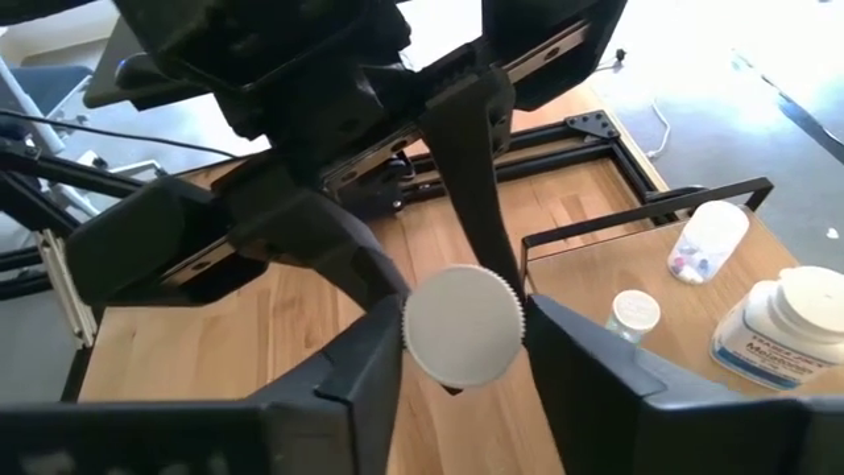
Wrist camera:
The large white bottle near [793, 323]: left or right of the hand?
Right for the large white bottle near [793, 323].
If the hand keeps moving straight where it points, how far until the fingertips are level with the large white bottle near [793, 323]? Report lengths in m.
Roughly 0.096 meters ahead of the tips.
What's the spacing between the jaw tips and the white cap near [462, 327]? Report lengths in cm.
About 1.1 centimeters from the white cap near [462, 327].
